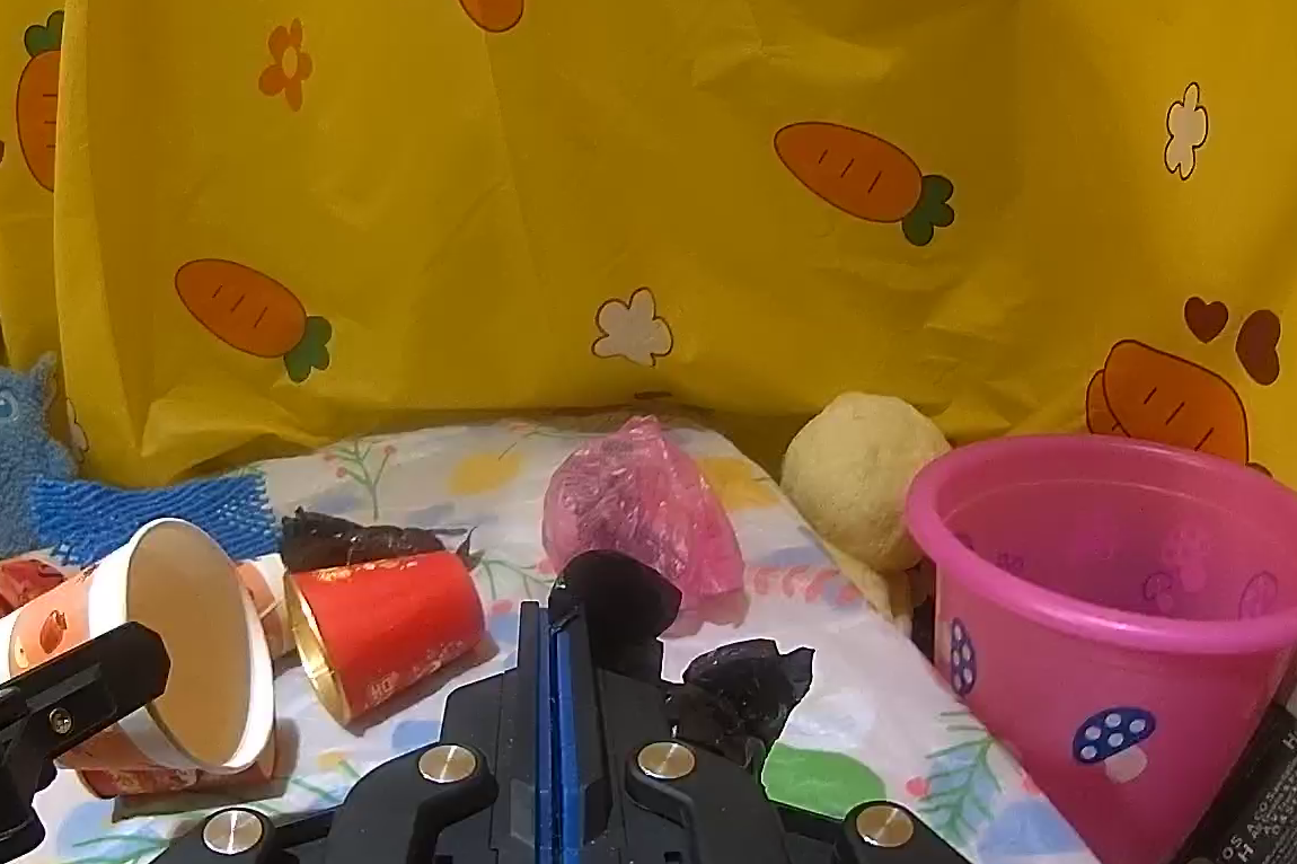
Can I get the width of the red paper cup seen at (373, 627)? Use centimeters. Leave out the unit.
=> 6.3
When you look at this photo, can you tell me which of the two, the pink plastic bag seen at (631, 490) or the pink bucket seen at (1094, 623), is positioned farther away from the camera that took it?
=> pink plastic bag
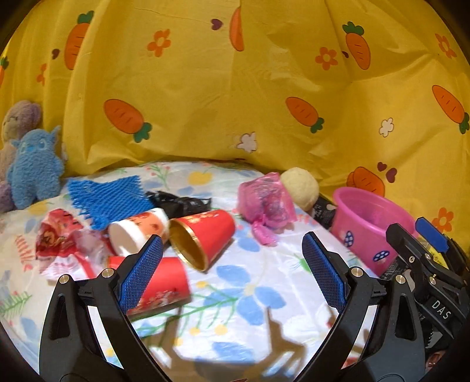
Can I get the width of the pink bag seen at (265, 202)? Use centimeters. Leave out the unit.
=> 9.4
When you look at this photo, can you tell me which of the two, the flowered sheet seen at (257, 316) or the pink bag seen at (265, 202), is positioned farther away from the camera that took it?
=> pink bag
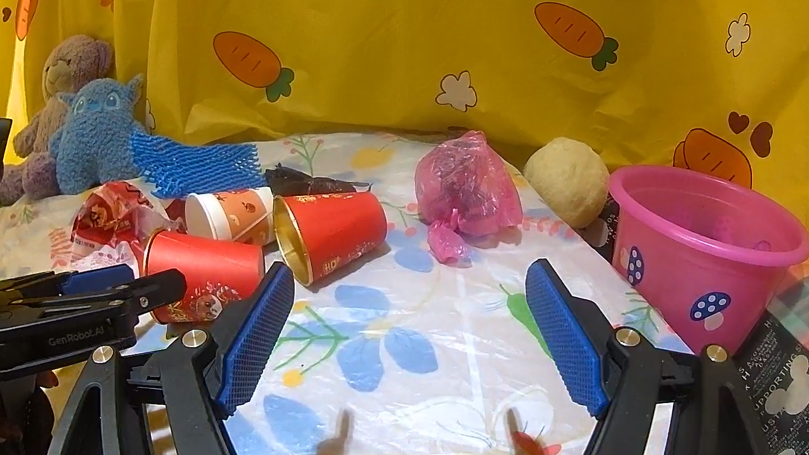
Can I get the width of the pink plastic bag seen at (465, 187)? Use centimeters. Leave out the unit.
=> 9.6
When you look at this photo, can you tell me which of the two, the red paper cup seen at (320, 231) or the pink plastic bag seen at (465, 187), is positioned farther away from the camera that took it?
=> pink plastic bag
